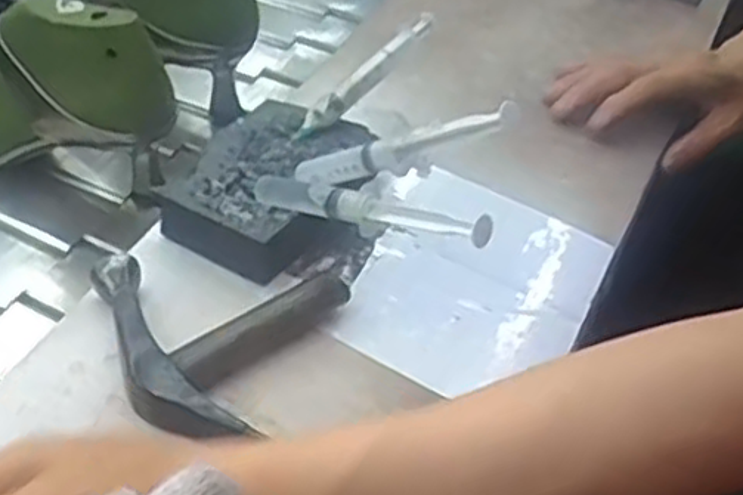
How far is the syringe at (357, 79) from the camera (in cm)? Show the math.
Edges: (297, 139), (431, 21)
True size ≈ 11.3 cm
Size in the image = √((431 − 297)² + (139 − 21)²) = 179 px
Focal length ≈ 920 px
Distance = focal length × true size ÷ size in the image = 920 × 11.3 ÷ 179 = 58.1 cm
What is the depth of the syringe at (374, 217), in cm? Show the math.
Edges: (254, 187), (492, 236)
True size ≈ 12.7 cm
Size in the image = √((492 − 254)² + (236 − 187)²) = 243 px
Distance = focal length × true size ÷ size in the image = 920 × 12.7 ÷ 243 = 48.1 cm
